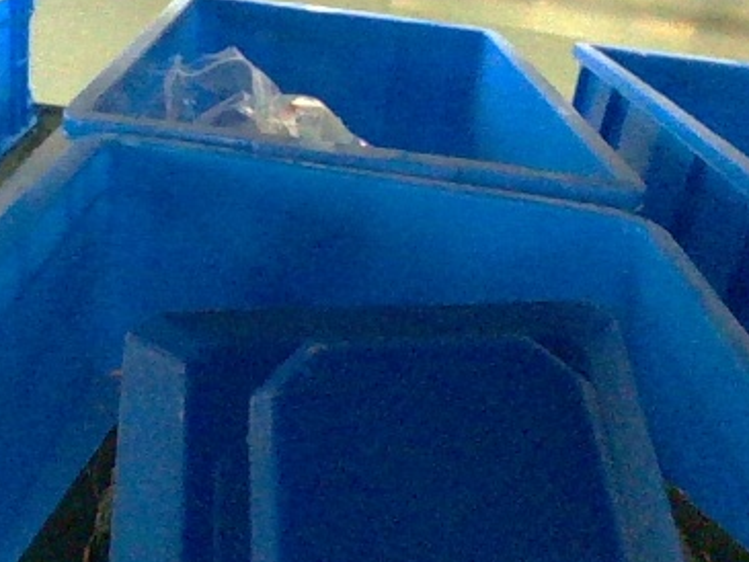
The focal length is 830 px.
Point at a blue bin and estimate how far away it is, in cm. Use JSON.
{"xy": [479, 113], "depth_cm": 85.3}
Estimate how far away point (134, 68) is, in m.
0.612
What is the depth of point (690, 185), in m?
0.615
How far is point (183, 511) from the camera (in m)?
0.063
